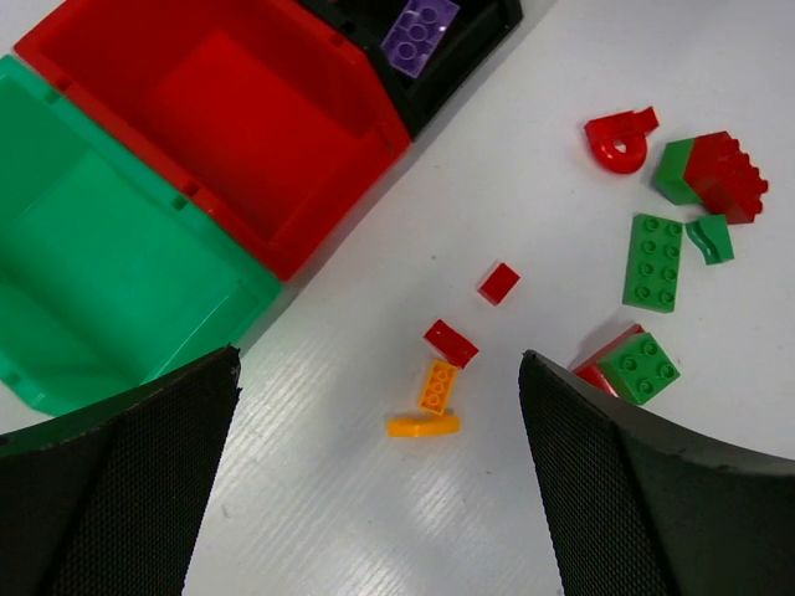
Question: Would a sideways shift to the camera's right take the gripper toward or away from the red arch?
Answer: toward

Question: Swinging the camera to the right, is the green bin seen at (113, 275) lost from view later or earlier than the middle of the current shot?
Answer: earlier

